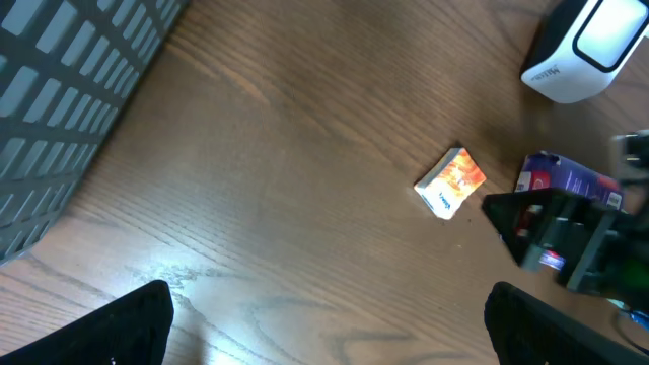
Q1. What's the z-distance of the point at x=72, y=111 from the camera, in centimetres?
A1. Roughly 26.2 centimetres from the viewpoint.

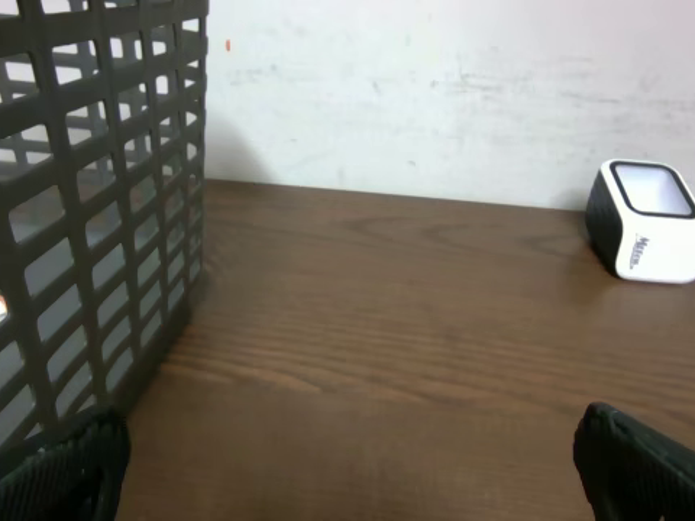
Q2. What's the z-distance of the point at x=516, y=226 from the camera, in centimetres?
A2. Roughly 55.0 centimetres from the viewpoint.

